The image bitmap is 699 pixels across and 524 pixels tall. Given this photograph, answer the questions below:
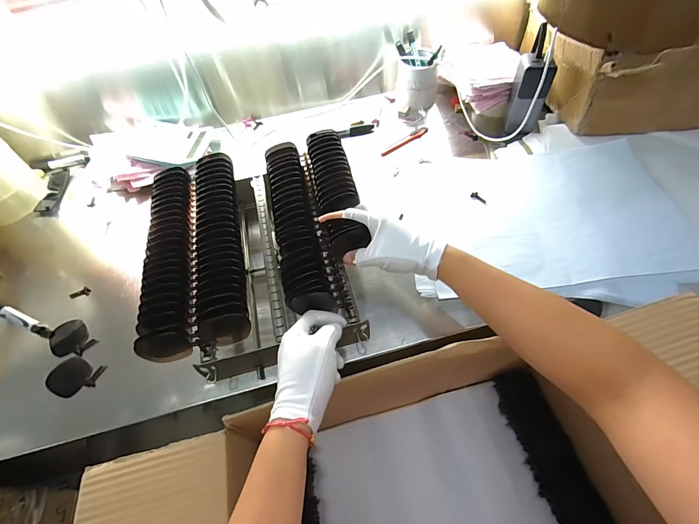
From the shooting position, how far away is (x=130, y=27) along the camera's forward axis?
79.3 cm

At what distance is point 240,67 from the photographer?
0.925m

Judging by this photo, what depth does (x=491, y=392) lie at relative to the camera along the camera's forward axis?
1.683ft

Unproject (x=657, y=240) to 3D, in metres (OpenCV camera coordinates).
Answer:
(0.429, -0.030, 0.475)

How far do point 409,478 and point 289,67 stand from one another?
1028 mm

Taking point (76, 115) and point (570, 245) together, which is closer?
point (570, 245)

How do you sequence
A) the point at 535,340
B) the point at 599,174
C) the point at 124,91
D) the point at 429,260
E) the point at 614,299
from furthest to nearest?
1. the point at 124,91
2. the point at 599,174
3. the point at 614,299
4. the point at 429,260
5. the point at 535,340

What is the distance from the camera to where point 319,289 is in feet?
1.282

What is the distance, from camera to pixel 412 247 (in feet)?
1.256

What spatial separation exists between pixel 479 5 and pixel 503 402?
0.862 m

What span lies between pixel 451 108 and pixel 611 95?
298 millimetres

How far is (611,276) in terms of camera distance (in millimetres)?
469

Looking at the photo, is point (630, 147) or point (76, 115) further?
point (76, 115)

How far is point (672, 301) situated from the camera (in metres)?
0.391

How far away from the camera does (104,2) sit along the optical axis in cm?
73.7

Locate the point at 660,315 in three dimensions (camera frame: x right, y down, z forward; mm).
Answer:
(358, 62, 393)

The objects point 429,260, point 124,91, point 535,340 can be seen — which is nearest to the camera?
point 535,340

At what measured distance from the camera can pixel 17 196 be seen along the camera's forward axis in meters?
0.647

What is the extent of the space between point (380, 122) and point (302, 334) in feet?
1.829

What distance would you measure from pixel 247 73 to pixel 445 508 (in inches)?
41.25

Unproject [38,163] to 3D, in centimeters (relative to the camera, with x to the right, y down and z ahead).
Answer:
(-70.4, -22.3, 77.1)

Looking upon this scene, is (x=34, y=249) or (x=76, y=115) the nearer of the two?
(x=34, y=249)

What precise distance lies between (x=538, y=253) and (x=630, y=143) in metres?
0.316
